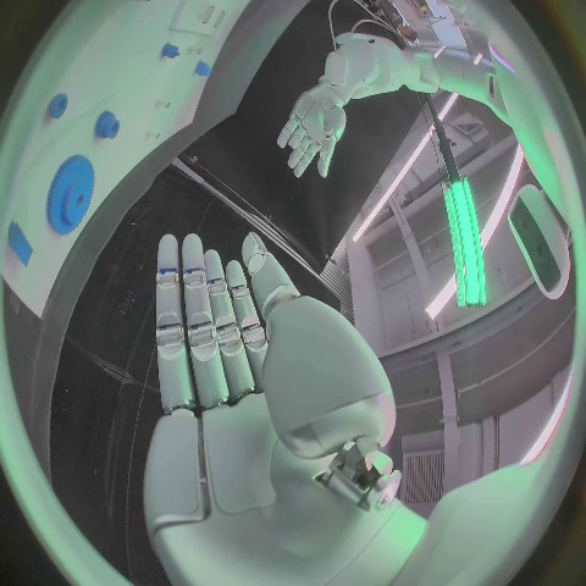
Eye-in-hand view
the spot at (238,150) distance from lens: 0.83 metres.
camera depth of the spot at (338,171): 1.06 metres.
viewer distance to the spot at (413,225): 2.38 metres.
